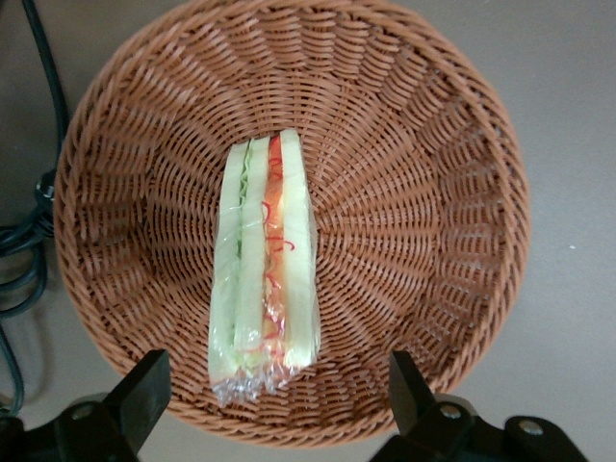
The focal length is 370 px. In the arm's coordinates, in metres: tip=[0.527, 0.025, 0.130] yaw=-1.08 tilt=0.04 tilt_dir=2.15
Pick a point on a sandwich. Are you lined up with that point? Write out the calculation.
Sandwich: at (265, 269)
Spot straight below the gripper: (283, 354)
Offset right in the image ≈ -0.010 m
Offset up in the image ≈ 0.034 m
Image right, in the arm's axes = (cos(yaw), sin(yaw)) = (cos(-1.08), sin(-1.08)) = (0.471, -0.882)
Image up, in the arm's axes = (-sin(yaw), cos(yaw)) = (0.882, 0.471)
Move = offset right × image right + offset up × image up = -0.010 × (0.471, -0.882) + 0.034 × (0.882, 0.471) = (0.025, 0.025) m
Goal = tip + move = (0.527, 0.025) + (0.025, 0.025) = (0.552, 0.050) m
Distance to move = √(0.025² + 0.025²) = 0.035 m
Lined up (within 0.02 m)? 0.035 ≥ 0.02, so no
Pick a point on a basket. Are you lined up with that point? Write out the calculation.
Basket: at (404, 126)
Spot straight below the gripper: (283, 354)
Offset right in the image ≈ 0.074 m
Offset up in the image ≈ 0.110 m
Image right, in the arm's axes = (cos(yaw), sin(yaw)) = (cos(-1.08), sin(-1.08)) = (0.471, -0.882)
Image up, in the arm's axes = (-sin(yaw), cos(yaw)) = (0.882, 0.471)
Move = offset right × image right + offset up × image up = 0.074 × (0.471, -0.882) + 0.110 × (0.882, 0.471) = (0.132, -0.013) m
Goal = tip + move = (0.527, 0.025) + (0.132, -0.013) = (0.659, 0.012) m
Distance to move = √(0.132² + (-0.013)²) = 0.133 m
Lined up (within 0.02 m)? 0.133 ≥ 0.02, so no
